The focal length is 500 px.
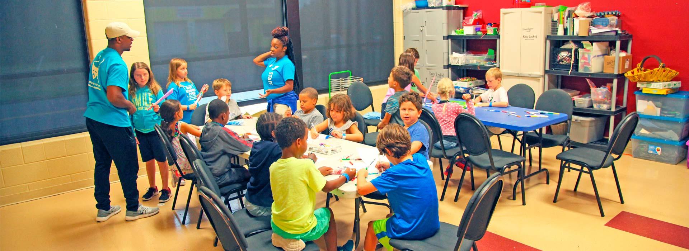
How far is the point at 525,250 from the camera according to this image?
11.1 feet

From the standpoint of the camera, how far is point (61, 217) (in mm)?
4340

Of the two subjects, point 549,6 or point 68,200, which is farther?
point 549,6

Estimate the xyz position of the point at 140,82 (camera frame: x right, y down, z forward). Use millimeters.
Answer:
(-1764, -373, 4285)

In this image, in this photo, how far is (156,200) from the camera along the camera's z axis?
4.62m

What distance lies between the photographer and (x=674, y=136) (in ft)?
16.7

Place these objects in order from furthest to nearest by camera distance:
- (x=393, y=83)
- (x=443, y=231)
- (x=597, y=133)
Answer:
1. (x=597, y=133)
2. (x=393, y=83)
3. (x=443, y=231)

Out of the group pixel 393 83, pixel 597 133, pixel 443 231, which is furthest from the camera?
pixel 597 133

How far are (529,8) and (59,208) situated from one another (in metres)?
5.41

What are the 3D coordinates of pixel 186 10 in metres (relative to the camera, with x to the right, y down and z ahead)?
(-1.73, -1.26, 5.43)

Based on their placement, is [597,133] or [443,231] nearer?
[443,231]

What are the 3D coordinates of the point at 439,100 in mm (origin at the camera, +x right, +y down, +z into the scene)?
(958, -249, 5027)

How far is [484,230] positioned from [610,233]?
1.77 meters

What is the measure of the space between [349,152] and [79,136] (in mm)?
3010

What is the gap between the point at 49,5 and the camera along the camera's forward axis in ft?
15.3

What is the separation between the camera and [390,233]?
2623mm

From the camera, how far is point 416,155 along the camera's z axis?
2625mm

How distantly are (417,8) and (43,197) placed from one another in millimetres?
5106

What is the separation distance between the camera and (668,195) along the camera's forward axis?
428 centimetres

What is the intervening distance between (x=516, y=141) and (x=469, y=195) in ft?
7.55

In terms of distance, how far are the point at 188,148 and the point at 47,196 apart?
93.7 inches

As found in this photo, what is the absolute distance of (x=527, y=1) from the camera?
6211mm
